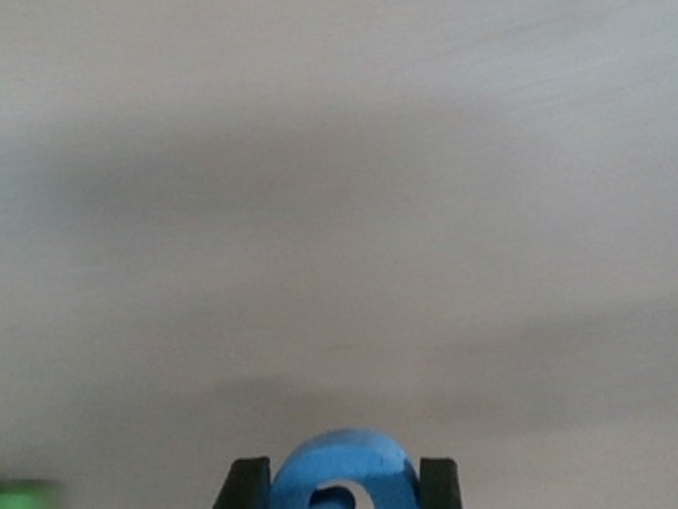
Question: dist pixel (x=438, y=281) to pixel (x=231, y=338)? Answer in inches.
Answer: About 2.4 in apart.

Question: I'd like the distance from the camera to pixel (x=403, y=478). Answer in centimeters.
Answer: Around 15.3 cm.

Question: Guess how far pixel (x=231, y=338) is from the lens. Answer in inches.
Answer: 8.7 in or so.

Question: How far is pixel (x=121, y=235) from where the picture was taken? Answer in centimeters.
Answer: Pixel (x=121, y=235) sits about 21.9 cm away.

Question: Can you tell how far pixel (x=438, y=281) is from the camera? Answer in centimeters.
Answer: It's 21.3 cm away.

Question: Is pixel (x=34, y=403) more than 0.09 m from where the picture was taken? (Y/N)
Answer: Y

